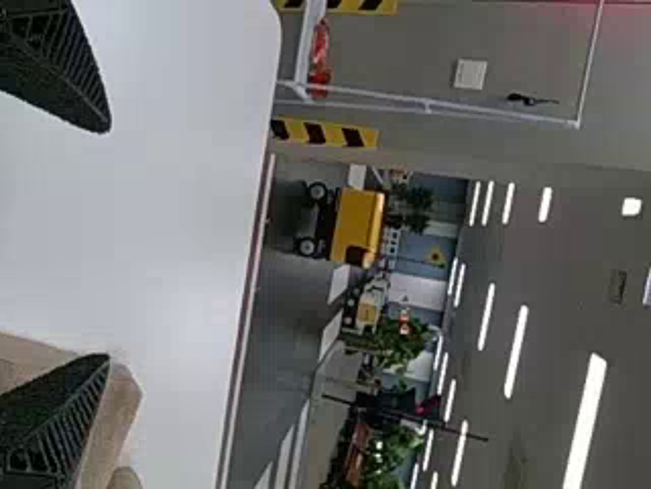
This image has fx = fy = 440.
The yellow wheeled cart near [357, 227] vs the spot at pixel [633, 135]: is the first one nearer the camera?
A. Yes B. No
B
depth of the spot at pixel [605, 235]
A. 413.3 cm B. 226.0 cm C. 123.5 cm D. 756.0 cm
A
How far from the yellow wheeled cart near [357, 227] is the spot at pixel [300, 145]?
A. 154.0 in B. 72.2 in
B
